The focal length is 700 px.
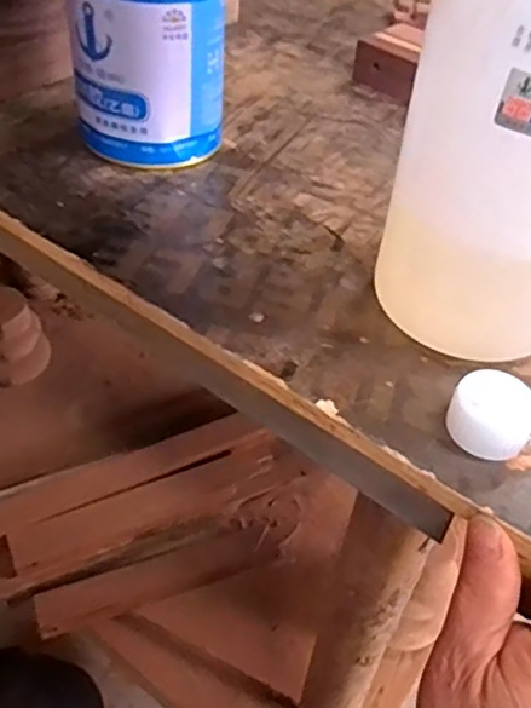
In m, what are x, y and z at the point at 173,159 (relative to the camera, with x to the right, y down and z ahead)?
(-0.052, -0.112, 0.411)

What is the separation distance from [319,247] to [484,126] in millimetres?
140

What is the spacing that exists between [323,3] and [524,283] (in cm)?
48.3

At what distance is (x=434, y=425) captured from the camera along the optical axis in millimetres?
282

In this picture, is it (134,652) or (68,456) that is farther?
(68,456)

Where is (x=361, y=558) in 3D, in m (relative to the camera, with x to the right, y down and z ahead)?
(0.054, 0.114, 0.388)

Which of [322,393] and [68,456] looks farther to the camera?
[68,456]

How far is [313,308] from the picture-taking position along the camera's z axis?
332 millimetres

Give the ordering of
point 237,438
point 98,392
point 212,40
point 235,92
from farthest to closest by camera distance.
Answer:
point 98,392, point 237,438, point 235,92, point 212,40

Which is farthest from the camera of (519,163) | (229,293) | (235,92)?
(235,92)

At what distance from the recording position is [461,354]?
0.31 m

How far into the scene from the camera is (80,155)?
0.42 meters

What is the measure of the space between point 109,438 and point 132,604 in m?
0.24

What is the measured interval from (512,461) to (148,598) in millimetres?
572

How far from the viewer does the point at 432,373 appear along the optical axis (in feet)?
1.00

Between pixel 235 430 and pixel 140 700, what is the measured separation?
36.8cm

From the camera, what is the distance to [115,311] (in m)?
0.39

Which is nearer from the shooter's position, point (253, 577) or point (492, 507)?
point (492, 507)

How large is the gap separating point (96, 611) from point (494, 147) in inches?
25.66

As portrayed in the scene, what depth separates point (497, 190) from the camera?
0.25m

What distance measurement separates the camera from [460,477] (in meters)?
0.26

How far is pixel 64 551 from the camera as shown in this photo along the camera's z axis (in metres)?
0.71

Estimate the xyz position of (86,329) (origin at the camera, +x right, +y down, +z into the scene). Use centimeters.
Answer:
(-26.1, -3.6, 107.3)
